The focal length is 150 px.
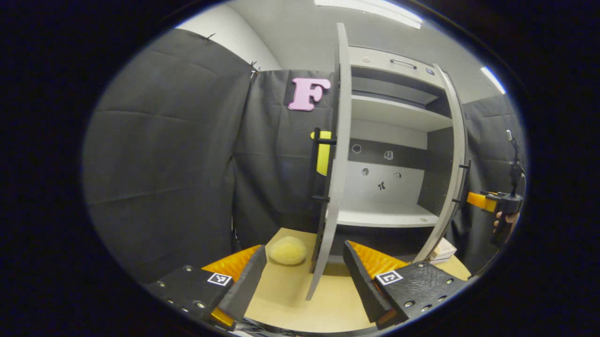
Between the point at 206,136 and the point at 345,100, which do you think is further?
the point at 206,136

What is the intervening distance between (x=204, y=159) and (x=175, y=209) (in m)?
0.38

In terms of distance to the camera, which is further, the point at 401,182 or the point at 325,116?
the point at 325,116

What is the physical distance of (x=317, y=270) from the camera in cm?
22.1

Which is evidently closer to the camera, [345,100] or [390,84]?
[345,100]

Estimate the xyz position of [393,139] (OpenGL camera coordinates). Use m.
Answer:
(0.459, 0.174, -0.622)

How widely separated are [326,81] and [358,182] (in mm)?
895

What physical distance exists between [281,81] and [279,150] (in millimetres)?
646

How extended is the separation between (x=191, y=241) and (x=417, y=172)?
4.355ft

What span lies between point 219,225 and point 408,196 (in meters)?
1.17

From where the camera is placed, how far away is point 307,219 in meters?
1.01

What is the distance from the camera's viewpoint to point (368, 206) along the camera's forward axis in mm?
597

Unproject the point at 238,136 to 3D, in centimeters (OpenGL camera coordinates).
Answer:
(-45.5, 28.4, -101.6)

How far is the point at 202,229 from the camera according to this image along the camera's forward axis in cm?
70.8

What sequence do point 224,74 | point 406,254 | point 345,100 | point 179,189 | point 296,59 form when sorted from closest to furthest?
1. point 345,100
2. point 406,254
3. point 179,189
4. point 224,74
5. point 296,59

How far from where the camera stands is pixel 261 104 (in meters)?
0.99

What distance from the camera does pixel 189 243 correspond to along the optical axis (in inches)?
23.24

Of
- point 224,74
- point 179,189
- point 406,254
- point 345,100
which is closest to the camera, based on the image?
point 345,100

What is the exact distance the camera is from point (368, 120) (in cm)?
63.5

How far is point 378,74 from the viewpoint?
401 millimetres

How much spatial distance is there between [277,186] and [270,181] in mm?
61

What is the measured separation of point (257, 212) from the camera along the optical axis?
1.02m

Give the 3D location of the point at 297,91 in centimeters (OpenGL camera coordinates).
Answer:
(-2.2, 67.7, -98.3)
